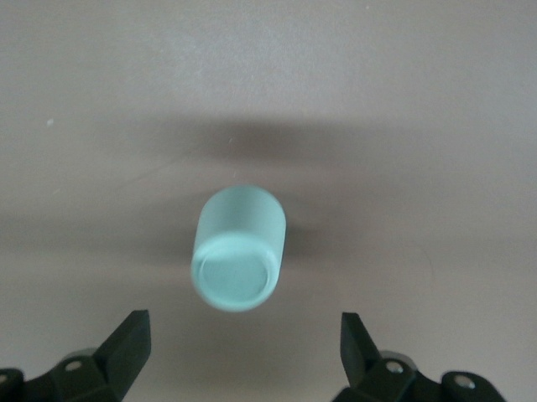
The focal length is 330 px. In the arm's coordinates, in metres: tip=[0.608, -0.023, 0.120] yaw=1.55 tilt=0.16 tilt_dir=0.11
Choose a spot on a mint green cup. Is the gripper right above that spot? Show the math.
Mint green cup: pixel (239, 248)
Spot straight below the gripper: (251, 277)
Error right in the picture ~ -0.007 m
Error up in the picture ~ 0.020 m
Picture right, in the arm's axes = (cos(yaw), sin(yaw)) = (cos(1.55), sin(1.55)) = (0.021, 1.000)
Picture up, in the arm's axes = (-sin(yaw), cos(yaw)) = (-1.000, 0.021)
Move = error right * picture right + error up * picture up = -0.007 * (0.021, 1.000) + 0.020 * (-1.000, 0.021) = (-0.020, -0.007) m
New position = tip + move = (0.608, -0.023) + (-0.020, -0.007) = (0.588, -0.030) m
Length of the move = sqrt((-0.020)**2 + (-0.007)**2) = 0.021 m
Lined up (within 0.02 m)? 0.021 >= 0.02, so no
